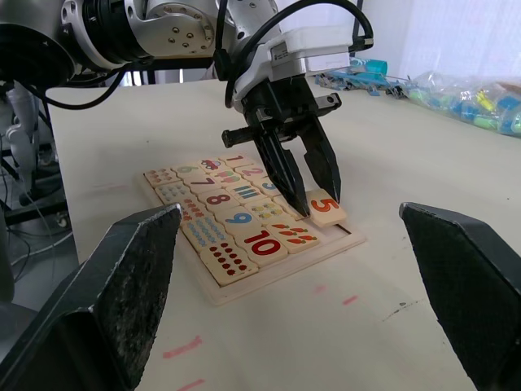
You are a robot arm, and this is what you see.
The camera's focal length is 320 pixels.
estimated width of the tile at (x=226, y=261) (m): 0.028
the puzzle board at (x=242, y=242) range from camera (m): 0.230
